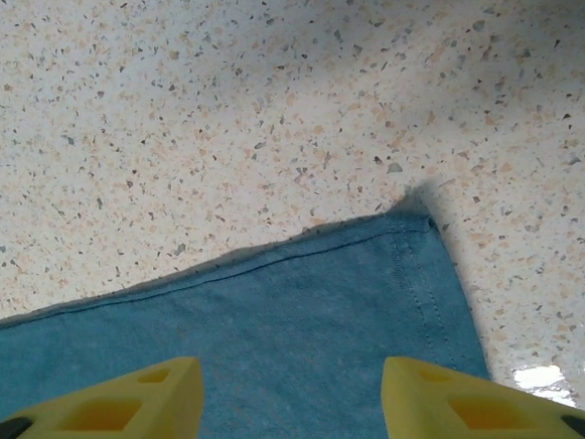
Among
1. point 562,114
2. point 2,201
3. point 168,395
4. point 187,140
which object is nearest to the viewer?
point 168,395

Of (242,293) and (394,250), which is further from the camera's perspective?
(242,293)

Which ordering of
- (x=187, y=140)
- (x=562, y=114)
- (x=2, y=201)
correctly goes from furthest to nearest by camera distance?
(x=2, y=201) → (x=187, y=140) → (x=562, y=114)

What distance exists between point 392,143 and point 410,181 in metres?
0.016

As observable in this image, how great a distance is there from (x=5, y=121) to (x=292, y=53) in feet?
0.486

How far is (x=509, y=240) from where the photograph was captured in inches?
5.73

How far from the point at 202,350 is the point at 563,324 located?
15.3 centimetres

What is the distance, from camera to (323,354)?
17.3 centimetres

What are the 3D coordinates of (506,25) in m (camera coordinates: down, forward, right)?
(-0.065, 0.133, 0.071)

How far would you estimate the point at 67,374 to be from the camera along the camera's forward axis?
214 millimetres

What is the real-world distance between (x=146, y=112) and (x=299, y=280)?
9.9 centimetres

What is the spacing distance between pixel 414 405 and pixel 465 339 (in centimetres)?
9.6

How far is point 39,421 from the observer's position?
6.1 cm

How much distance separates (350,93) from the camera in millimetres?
149

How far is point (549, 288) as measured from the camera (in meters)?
0.145

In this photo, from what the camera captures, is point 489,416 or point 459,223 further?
point 459,223

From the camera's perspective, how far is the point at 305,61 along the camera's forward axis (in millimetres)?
151

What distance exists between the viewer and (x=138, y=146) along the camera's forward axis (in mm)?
176

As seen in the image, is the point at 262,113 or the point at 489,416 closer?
the point at 489,416

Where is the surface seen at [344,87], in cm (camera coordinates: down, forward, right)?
(-5.0, 15.0, 2.0)

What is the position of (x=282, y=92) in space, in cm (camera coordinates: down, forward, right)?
(-5.0, 15.6, -0.4)

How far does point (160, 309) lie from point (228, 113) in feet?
0.324

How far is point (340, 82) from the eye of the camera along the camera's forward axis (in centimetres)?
15.0
